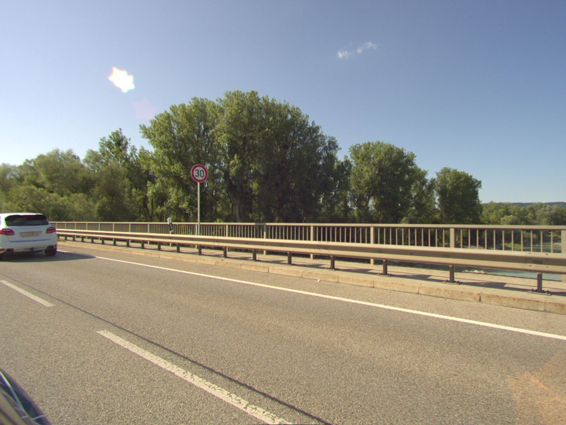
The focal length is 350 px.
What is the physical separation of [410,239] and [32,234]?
12297mm

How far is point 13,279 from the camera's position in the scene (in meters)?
8.88

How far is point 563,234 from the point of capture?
20.4 feet

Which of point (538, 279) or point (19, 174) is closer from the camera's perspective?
point (538, 279)

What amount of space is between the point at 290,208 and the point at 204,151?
23107 mm

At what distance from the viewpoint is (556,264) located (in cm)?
516

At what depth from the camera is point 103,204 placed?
206ft

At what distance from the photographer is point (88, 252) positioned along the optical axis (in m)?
15.9

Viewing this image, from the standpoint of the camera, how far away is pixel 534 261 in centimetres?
532

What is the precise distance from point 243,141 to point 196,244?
224ft

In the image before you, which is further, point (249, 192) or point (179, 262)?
point (249, 192)

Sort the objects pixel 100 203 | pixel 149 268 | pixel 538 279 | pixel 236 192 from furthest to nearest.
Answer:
pixel 236 192 → pixel 100 203 → pixel 149 268 → pixel 538 279

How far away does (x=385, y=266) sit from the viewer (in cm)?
730

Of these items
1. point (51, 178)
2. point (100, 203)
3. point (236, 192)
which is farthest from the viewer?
point (236, 192)

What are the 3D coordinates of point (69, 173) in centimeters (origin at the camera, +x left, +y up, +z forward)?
(3490, 621, 5827)

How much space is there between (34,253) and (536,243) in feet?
48.3

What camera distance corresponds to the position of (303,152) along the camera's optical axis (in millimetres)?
73623

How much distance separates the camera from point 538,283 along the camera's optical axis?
606 cm

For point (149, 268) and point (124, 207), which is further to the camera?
point (124, 207)

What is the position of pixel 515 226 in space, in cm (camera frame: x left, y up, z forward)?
(-446, -25, 670)

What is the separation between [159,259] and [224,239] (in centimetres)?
338

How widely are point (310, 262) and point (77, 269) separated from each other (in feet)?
22.2

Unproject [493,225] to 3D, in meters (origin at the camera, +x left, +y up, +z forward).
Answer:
(-4.17, -0.25, 6.92)
